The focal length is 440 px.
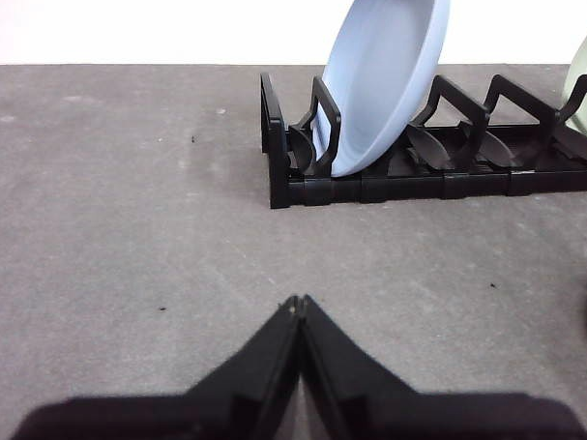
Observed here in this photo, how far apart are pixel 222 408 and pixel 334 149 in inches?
12.64

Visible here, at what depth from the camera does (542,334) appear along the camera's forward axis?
0.267 meters

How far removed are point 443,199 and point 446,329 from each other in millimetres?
153

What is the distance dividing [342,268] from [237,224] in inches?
3.70

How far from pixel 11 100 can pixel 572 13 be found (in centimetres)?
85.2

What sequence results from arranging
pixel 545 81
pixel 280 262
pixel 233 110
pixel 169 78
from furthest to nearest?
1. pixel 545 81
2. pixel 169 78
3. pixel 233 110
4. pixel 280 262

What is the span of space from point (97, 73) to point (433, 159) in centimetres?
49.8

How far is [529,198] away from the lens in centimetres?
39.5

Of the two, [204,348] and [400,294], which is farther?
[400,294]

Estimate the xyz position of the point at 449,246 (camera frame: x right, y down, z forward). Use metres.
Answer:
(0.119, 0.020, 0.336)

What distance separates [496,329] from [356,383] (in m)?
0.224

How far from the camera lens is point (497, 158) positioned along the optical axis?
414 mm

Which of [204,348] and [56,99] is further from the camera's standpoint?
[56,99]

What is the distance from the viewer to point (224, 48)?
27.15 inches

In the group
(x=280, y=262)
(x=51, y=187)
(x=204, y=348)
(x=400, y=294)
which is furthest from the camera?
(x=51, y=187)

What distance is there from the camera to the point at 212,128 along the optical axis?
0.499 meters

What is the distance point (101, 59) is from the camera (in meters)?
0.674

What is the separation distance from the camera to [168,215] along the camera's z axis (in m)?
0.359

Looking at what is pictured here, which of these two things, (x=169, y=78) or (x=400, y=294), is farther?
(x=169, y=78)

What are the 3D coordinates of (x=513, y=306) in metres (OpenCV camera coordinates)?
(0.144, 0.056, 0.286)

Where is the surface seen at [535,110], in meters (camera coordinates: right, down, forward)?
(0.220, -0.099, 0.399)

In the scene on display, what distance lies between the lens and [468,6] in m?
0.700

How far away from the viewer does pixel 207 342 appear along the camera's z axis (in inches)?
10.07
